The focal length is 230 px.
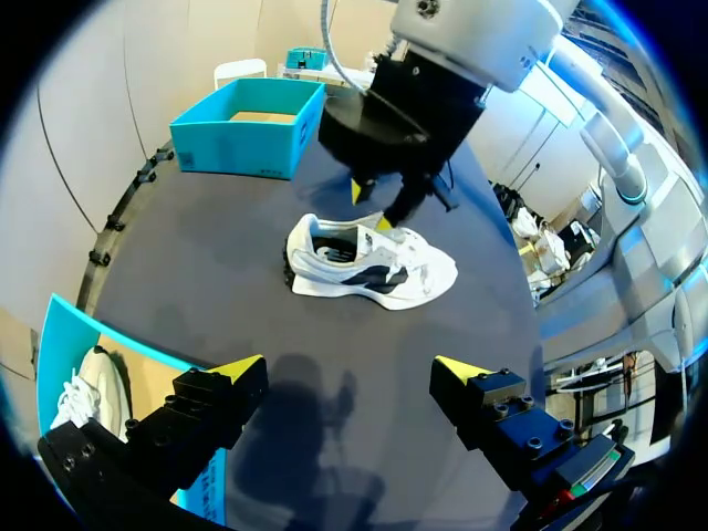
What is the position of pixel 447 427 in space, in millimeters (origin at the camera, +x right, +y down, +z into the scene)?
(156, 254, 295)

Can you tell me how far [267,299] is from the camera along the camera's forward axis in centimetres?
34.2

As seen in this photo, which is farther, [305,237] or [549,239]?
[549,239]

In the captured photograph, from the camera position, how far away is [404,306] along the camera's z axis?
0.37 m

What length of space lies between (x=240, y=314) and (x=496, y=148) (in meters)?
2.53

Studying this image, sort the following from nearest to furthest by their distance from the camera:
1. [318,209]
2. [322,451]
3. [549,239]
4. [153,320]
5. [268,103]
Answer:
[322,451], [153,320], [318,209], [268,103], [549,239]

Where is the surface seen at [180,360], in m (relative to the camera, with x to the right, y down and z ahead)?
(-0.251, 0.131, 0.259)

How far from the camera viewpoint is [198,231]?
1.208 feet

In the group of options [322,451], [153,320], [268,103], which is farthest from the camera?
[268,103]

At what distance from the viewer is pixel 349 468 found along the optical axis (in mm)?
241

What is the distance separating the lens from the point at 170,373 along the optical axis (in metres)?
0.24

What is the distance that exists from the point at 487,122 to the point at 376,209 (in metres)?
2.08

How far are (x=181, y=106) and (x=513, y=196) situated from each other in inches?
142.54

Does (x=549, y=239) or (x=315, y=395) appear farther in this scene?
(x=549, y=239)

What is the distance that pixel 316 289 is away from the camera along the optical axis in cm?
35.0

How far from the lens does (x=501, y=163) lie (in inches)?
73.83

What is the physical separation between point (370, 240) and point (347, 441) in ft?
0.93

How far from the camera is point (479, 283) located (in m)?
0.45

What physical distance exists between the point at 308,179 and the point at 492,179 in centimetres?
241.0

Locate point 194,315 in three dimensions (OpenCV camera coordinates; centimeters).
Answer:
(-24.2, 6.9, 29.7)

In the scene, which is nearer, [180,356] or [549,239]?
[180,356]

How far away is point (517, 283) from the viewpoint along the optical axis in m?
0.49

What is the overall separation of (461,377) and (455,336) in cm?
33.7
